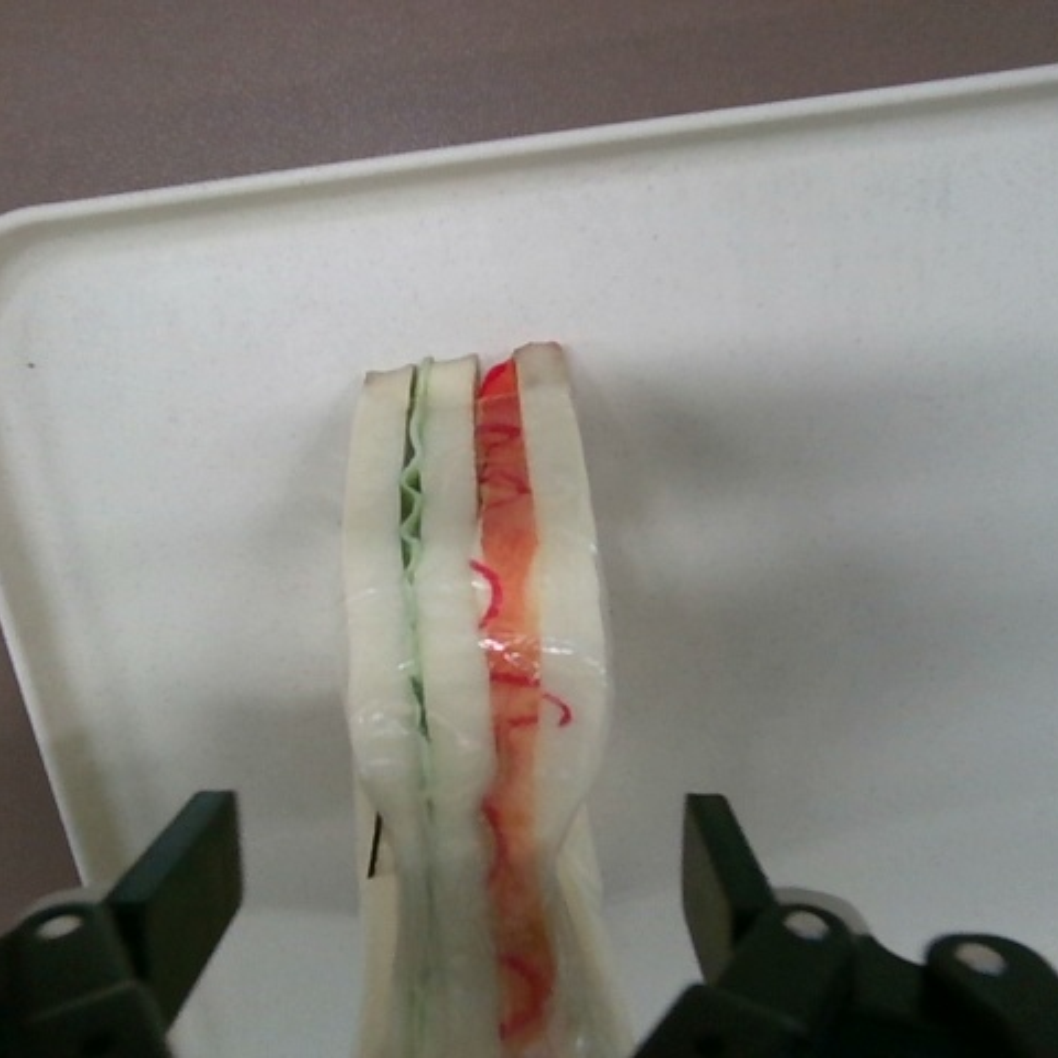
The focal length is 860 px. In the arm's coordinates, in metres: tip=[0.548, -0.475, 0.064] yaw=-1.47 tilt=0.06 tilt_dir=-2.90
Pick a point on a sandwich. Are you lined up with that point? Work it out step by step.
Sandwich: at (468, 640)
Going straight down, the gripper lands at: (467, 814)
Offset right in the picture ≈ 0.001 m
Offset up in the picture ≈ 0.035 m
Picture right, in the arm's axes = (cos(yaw), sin(yaw)) = (cos(-1.47), sin(-1.47)) = (0.101, -0.995)
Picture up, in the arm's axes = (-sin(yaw), cos(yaw)) = (0.995, 0.101)
Move = offset right × picture right + offset up × picture up = 0.001 × (0.101, -0.995) + 0.035 × (0.995, 0.101) = (0.035, 0.003) m
Goal = tip + move = (0.548, -0.475) + (0.035, 0.003) = (0.583, -0.472) m
Distance to move = √(0.035² + 0.003²) = 0.035 m
Lined up (within 0.02 m)? 0.035 ≥ 0.02, so no
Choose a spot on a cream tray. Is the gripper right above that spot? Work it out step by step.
Cream tray: at (880, 422)
Going straight down, the gripper lands at: (467, 814)
Offset right in the picture ≈ 0.098 m
Offset up in the picture ≈ 0.068 m
Picture right, in the arm's axes = (cos(yaw), sin(yaw)) = (cos(-1.47), sin(-1.47)) = (0.101, -0.995)
Picture up, in the arm's axes = (-sin(yaw), cos(yaw)) = (0.995, 0.101)
Move = offset right × picture right + offset up × picture up = 0.098 × (0.101, -0.995) + 0.068 × (0.995, 0.101) = (0.078, -0.091) m
Goal = tip + move = (0.548, -0.475) + (0.078, -0.091) = (0.626, -0.566) m
Distance to move = √(0.078² + (-0.091)²) = 0.120 m
Lined up (within 0.02 m)? 0.120 ≥ 0.02, so no
